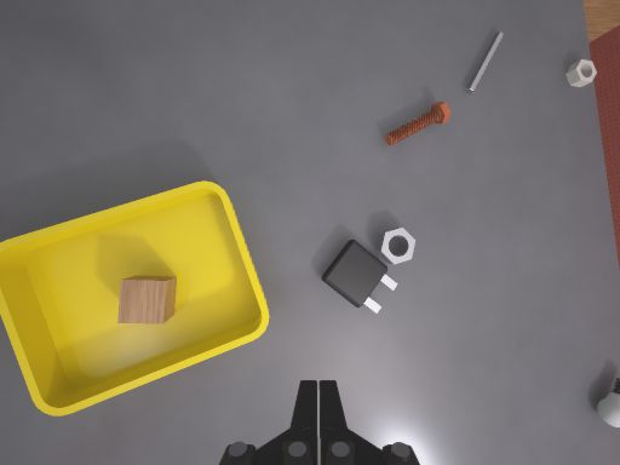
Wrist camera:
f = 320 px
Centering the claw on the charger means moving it 3.1 centimeters right and 0.5 centimeters up.
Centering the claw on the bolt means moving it 9.4 centimeters right and 12.6 centimeters up.
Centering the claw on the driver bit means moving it 14.3 centimeters right and 17.4 centimeters up.
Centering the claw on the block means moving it 10.7 centimeters left and 0.2 centimeters up.
